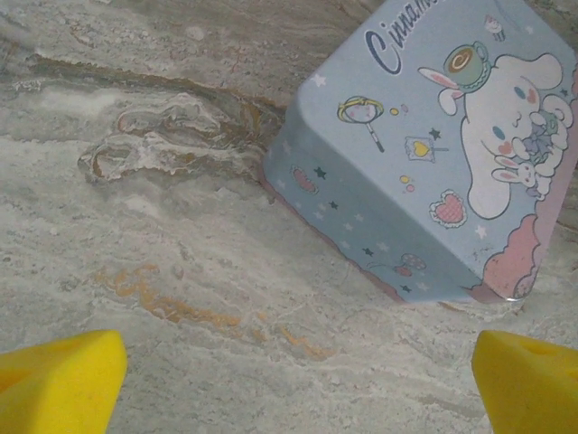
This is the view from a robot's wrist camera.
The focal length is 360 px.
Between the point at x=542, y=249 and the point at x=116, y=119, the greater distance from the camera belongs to the point at x=116, y=119.
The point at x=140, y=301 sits 16.7cm from the camera.
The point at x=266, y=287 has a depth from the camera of 18.9cm.
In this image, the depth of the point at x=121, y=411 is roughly 15.2cm.
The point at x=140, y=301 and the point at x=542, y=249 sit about 18.6cm from each other.
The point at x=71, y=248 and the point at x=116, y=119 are 7.1cm apart.
